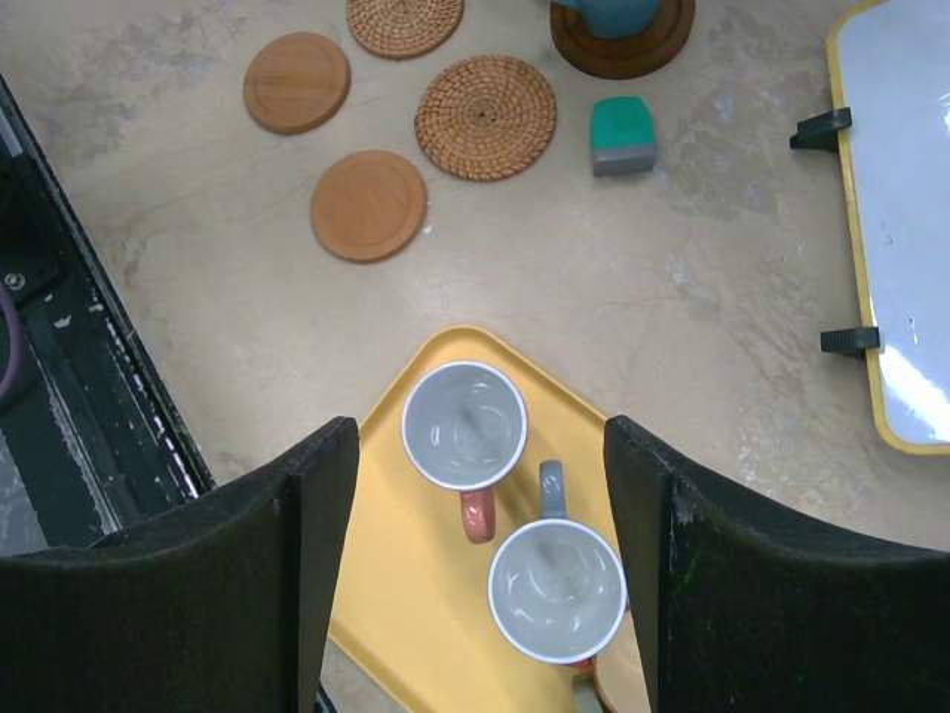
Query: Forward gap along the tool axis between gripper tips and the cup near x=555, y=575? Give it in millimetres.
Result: Estimated 32 millimetres.
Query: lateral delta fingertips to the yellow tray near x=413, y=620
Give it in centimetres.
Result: Roughly 4.5 centimetres left.
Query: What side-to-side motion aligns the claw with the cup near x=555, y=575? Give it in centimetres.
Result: Roughly 4.2 centimetres right for the cup near x=555, y=575.
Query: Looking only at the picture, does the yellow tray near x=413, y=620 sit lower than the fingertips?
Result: Yes.
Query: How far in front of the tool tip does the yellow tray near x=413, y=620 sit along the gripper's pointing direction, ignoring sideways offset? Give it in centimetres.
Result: Around 2.6 centimetres to go.
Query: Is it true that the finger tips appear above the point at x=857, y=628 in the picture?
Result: Yes.
